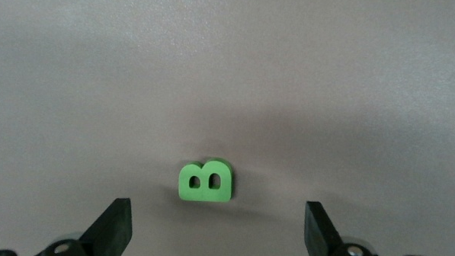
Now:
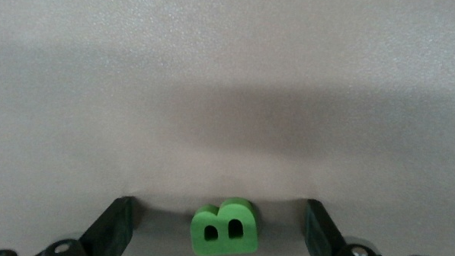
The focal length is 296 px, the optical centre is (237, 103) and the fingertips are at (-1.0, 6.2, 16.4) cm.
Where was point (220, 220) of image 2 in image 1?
[204, 172]
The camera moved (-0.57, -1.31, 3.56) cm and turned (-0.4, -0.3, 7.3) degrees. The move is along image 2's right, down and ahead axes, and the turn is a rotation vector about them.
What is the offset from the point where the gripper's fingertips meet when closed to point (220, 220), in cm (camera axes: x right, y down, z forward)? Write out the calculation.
Match in image 1: (204, 172)
Lens distortion: small
Corrected for the turn = (204, 172) rotated by (0.4, 0.3, -7.3) degrees = (214, 173)
Disparity in y = 173 − 220 = -47 px
Pixels from centre = 173 − 103 = 70 px
Depth = (focal length × move down − pixels from centre × move ahead) ÷ disparity = (296 × (-1.31) − 70 × 3.56) ÷ (-47) = (-387.76 − 249.2) ÷ (-47) = -636.96 ÷ (-47) = 13.6 cm
Right of the camera = (x − centre x) × depth ÷ focal length = (220 − 237) × 13.6 ÷ 296 = -0.8 cm
Down from the camera = (y − centre y) × depth ÷ focal length = (220 − 103) × 13.6 ÷ 296 = 5.4 cm
Offset = (right, down, depth) − fingertips = (-0.8, 5.4, 13.6) − (-1.0, 6.2, 16.4) = (0.2, -0.8, -2.8) cm
If I closed now, would that point be between the fingertips? maybe
